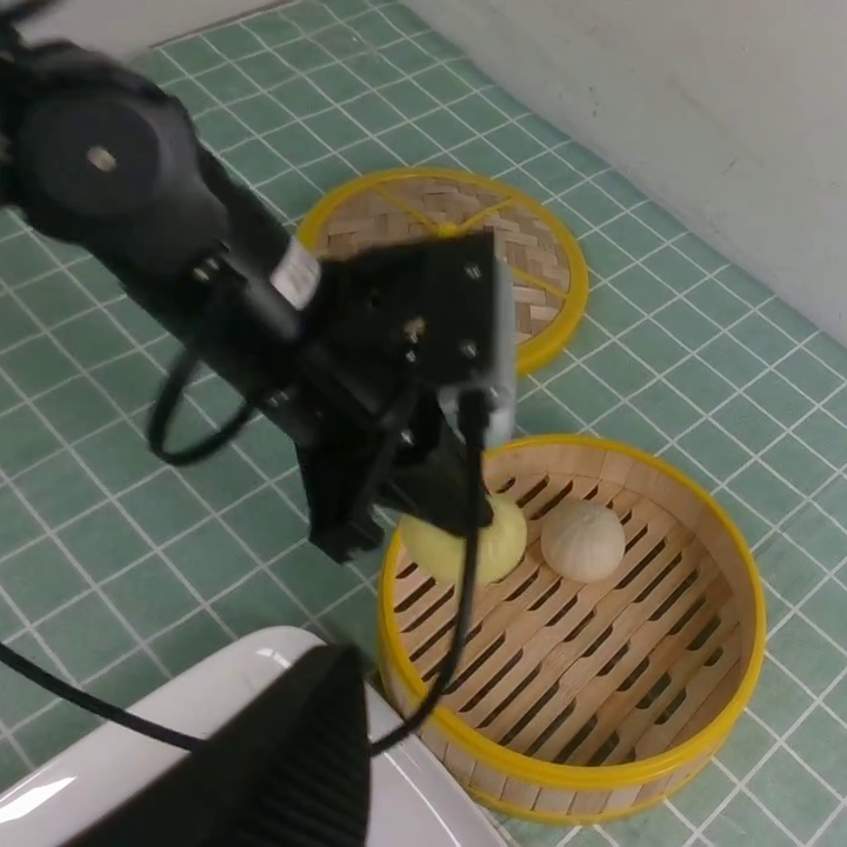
If an object sitting exactly at the photo's centre swapped places with the off-white bun, which way would that object move, right or left? Answer: Right.
After a top-bottom mirror of this image, would the part of the steamer basket near (631, 771) sit in the left or right half? Answer: Right.
Which of the off-white bun or the woven lid has the larger y coordinate if y increases downward in the image? Answer: The off-white bun.
